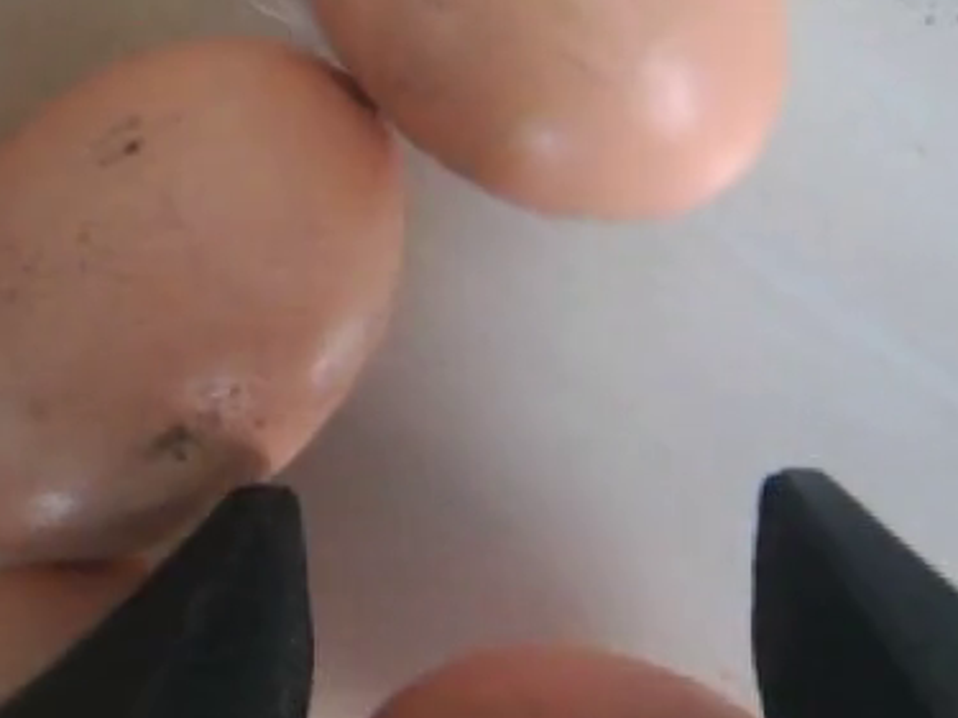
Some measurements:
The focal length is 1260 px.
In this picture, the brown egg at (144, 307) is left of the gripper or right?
Going by the photo, left.
